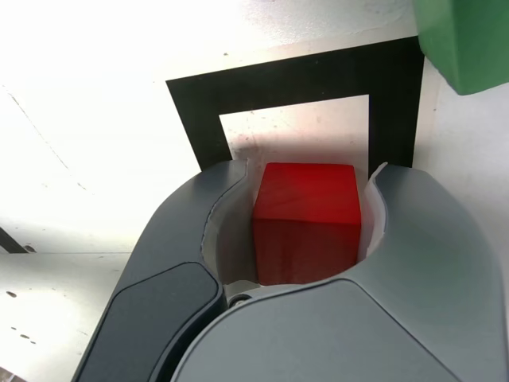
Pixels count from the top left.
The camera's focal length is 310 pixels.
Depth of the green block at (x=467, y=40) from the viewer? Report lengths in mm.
Roughly 67 millimeters from the viewpoint.
